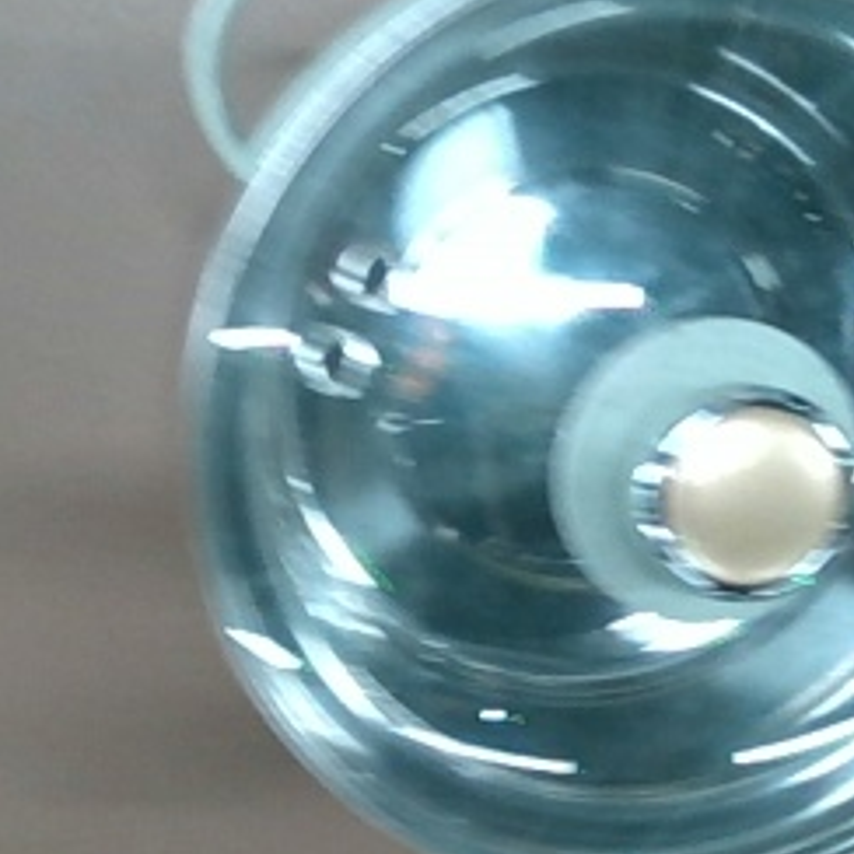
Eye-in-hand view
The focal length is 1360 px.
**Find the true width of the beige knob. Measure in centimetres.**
3.8cm

